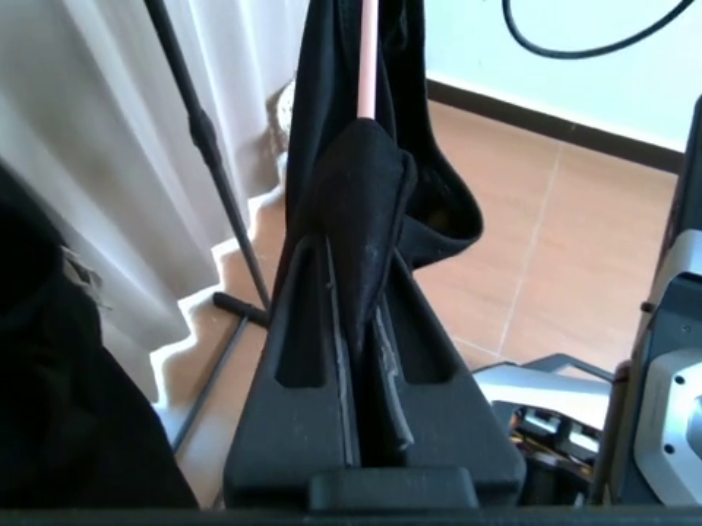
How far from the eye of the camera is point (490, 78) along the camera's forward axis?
150.6 cm

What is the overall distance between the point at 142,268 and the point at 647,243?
1.38m

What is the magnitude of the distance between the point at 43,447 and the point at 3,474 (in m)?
0.04

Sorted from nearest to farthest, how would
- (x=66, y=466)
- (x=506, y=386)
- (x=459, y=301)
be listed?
(x=66, y=466), (x=506, y=386), (x=459, y=301)

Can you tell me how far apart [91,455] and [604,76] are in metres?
1.50

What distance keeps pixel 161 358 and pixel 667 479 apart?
1.17 m

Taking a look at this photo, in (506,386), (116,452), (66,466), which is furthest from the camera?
(506,386)

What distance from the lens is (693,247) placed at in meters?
0.48

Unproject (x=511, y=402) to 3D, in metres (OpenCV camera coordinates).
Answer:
(0.333, 0.294, 1.027)

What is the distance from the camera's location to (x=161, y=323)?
44.92 inches

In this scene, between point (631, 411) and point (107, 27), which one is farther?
point (107, 27)

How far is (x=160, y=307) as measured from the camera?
110.4 centimetres

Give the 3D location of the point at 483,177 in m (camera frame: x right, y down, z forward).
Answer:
(0.417, -0.274, 1.557)

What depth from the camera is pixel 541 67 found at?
4.663ft

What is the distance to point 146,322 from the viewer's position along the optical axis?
109.2cm

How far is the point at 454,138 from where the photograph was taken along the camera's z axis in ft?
5.33

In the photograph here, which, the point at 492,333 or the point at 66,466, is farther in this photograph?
the point at 492,333

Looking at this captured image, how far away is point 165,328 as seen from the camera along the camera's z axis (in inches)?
46.32

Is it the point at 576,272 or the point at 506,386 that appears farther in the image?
the point at 576,272

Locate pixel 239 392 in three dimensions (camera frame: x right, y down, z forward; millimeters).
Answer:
(-296, 341, 1229)

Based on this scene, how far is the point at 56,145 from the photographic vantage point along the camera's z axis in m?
0.65

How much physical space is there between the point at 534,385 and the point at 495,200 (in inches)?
26.01

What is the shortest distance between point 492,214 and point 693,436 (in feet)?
3.72
